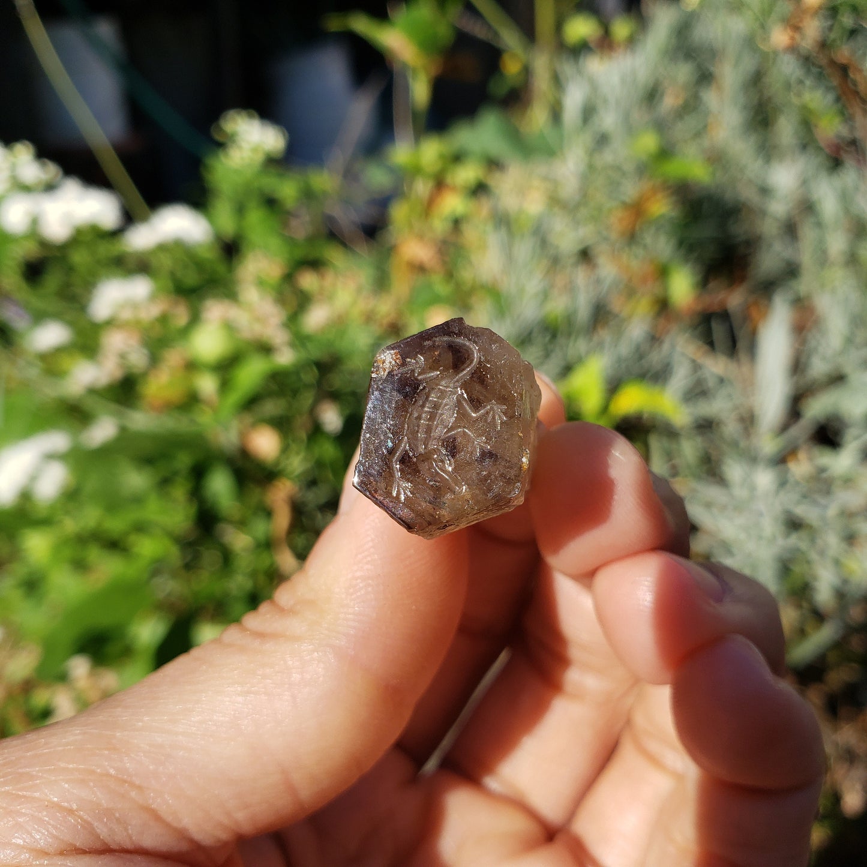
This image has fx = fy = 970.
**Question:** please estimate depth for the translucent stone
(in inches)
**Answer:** 4.1 inches

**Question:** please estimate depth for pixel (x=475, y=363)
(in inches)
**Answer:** 4.2 inches

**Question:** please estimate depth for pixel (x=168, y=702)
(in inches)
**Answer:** 4.3 inches

